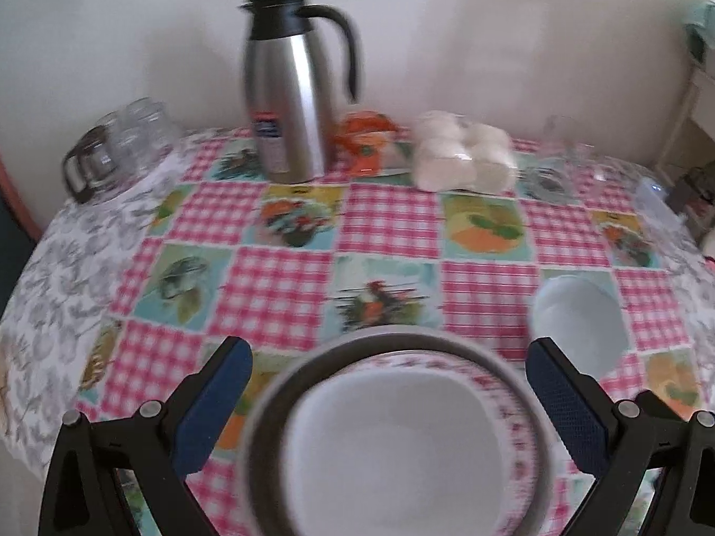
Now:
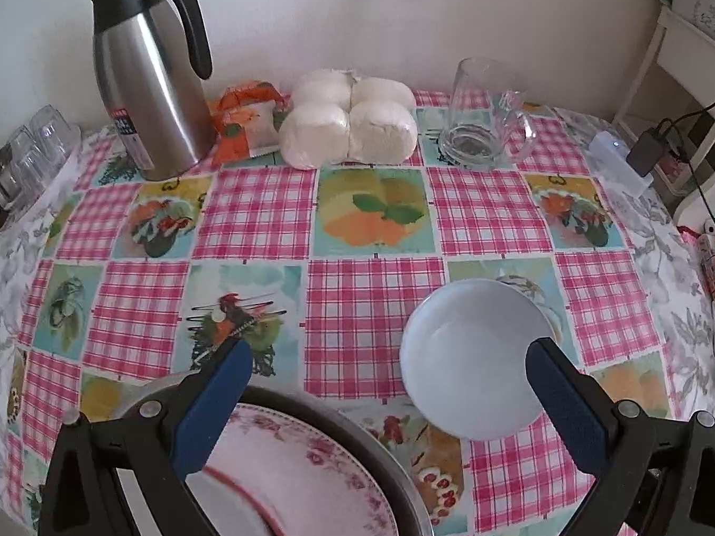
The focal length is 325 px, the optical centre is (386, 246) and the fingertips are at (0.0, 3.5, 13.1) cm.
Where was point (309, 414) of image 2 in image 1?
[476, 356]
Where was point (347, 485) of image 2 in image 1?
[496, 412]
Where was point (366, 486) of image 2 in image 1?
[513, 414]
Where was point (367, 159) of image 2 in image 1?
[477, 189]
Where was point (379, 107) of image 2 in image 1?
[491, 148]
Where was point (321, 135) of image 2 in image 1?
[450, 166]
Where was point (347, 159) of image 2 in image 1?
[460, 187]
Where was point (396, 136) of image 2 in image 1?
[503, 173]
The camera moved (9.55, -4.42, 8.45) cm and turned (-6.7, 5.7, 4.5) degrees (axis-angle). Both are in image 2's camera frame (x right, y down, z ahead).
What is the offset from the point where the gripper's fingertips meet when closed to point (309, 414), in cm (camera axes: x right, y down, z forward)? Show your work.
Same point in image 1: (476, 356)
Lens distortion: too large to triangulate
Depth by eye ≈ 16.7 cm
Right of the camera ≈ -4.5 cm
Down from the camera ≈ 9.7 cm
Offset = (right, down, depth) − fingertips = (-4.5, 9.7, 16.7) − (0.0, 3.5, 13.1) = (-4.5, 6.2, 3.6) cm
Is that point where the fingertips would close? no
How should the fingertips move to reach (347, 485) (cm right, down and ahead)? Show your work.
Same point in image 1: (496, 412)
Lens distortion: too large to triangulate
Depth by eye ≈ 16.0 cm
Right of the camera ≈ -2.4 cm
Down from the camera ≈ 14.7 cm
Offset = (right, down, depth) − fingertips = (-2.4, 14.7, 16.0) − (0.0, 3.5, 13.1) = (-2.4, 11.2, 2.9) cm
Is that point where the fingertips would close? no
